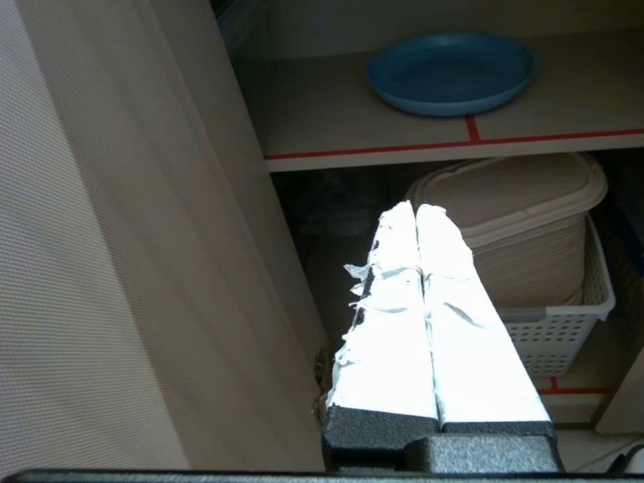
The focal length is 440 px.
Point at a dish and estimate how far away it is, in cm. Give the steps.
Location: (451, 72)
Opposite edges: (366, 75), (534, 75)
Apparent size = 534 - 366 = 168 px
Real size ~ 19.5 cm
Distance = focal length * real size / apparent size = 440 * 19.5 / 168 = 51.1 cm
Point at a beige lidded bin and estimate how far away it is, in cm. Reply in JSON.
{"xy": [518, 221], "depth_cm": 49.0}
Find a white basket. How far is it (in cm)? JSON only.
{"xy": [551, 329], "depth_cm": 57.1}
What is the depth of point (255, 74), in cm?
59.0
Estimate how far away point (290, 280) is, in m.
0.50
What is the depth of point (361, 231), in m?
0.96
